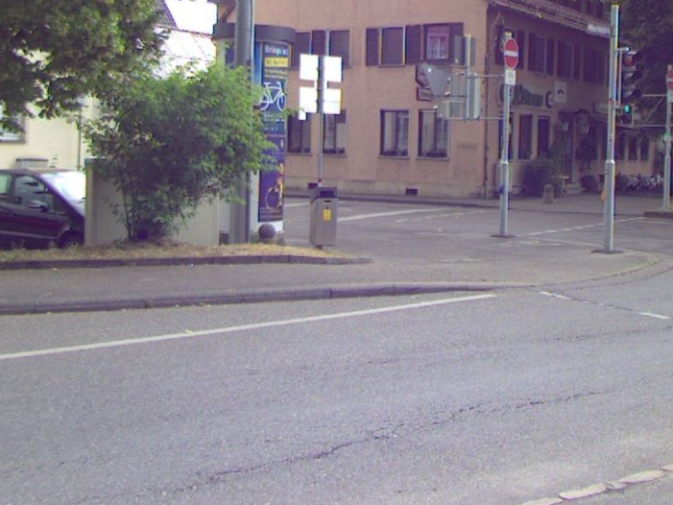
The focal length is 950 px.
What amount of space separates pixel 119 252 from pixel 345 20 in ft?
82.9

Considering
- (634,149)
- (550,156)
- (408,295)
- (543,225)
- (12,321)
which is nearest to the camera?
(12,321)

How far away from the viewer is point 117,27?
1183cm

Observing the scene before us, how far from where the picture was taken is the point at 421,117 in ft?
126

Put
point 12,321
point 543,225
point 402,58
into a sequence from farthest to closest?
point 402,58
point 543,225
point 12,321

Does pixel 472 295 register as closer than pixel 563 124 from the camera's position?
Yes

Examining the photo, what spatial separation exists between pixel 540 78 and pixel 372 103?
6797 millimetres

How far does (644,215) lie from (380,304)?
640 inches

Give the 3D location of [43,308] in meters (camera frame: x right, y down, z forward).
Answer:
(-2.58, 0.47, 8.58)

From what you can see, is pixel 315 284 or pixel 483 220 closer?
pixel 315 284

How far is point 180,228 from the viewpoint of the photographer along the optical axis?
46.9 feet

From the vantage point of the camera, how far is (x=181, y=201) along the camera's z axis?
14246 mm

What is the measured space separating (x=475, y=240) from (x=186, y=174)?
6642 millimetres

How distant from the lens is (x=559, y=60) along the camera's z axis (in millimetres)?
37266

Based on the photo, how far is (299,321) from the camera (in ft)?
27.8

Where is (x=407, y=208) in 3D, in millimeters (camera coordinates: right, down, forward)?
(1897, -1116, 25004)

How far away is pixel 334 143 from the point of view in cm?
3557

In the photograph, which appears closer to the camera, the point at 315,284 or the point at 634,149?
the point at 315,284

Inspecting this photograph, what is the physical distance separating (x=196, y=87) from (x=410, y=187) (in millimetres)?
21993

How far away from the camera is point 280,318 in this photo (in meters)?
8.60

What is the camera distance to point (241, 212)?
1485 cm

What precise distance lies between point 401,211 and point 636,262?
11.3m

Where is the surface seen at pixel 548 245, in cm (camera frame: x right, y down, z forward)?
(361, -12, 1595)
